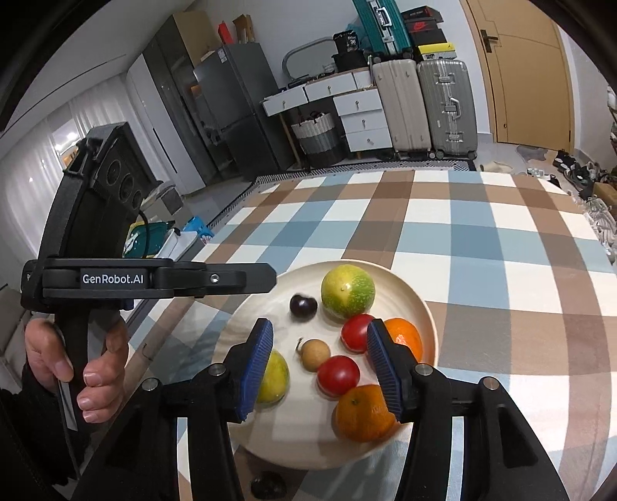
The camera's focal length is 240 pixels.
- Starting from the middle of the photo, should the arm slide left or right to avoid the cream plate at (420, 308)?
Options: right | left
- left
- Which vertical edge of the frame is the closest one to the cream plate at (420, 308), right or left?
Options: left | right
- right
